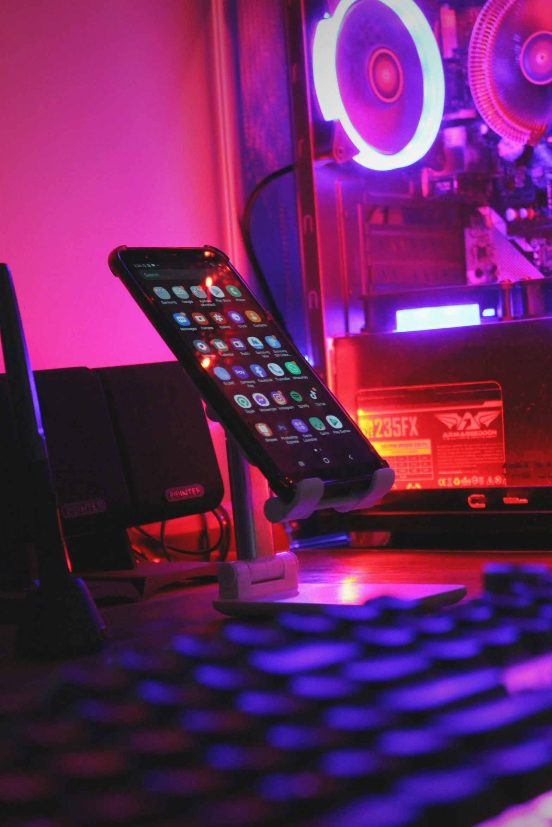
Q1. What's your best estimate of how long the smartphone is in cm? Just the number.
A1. 15.4

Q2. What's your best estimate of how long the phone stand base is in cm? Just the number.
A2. 10.9

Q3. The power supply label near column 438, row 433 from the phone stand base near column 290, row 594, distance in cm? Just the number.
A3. 25.0

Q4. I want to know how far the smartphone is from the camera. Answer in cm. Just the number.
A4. 58.1

